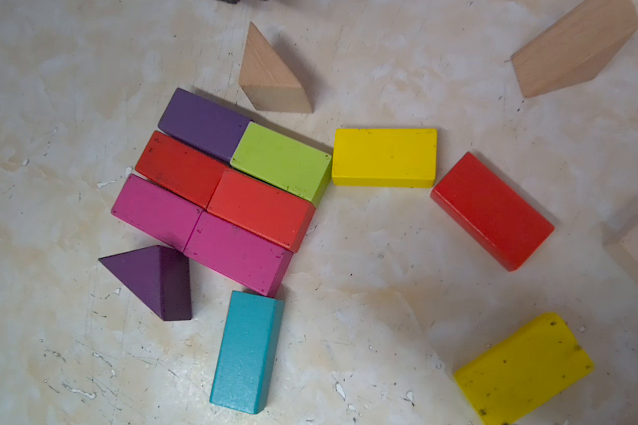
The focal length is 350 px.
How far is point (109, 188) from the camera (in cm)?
25.1
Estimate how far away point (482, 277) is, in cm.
20.2
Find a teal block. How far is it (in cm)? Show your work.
Location: (240, 390)
Opposite edges: (221, 347), (274, 358)
Size in pixels = √((274 − 221)² + (358 − 347)²) = 54 px
Real size ≈ 3.2 cm
Depth = focal length × real size ÷ size in pixels = 350 × 3.2 ÷ 54 = 20.7 cm
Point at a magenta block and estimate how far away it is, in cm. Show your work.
Location: (147, 207)
Opposite edges: (146, 232), (167, 191)
Size in pixels = √((167 − 146)² + (232 − 191)²) = 46 px
Real size ≈ 2.8 cm
Depth = focal length × real size ÷ size in pixels = 350 × 2.8 ÷ 46 = 21.3 cm
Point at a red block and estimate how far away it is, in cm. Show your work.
Location: (505, 224)
Opposite edges: (449, 171), (534, 251)
Size in pixels = √((534 − 449)² + (251 − 171)²) = 117 px
Real size ≈ 6.1 cm
Depth = focal length × real size ÷ size in pixels = 350 × 6.1 ÷ 117 = 18.2 cm
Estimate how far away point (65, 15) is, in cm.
28.4
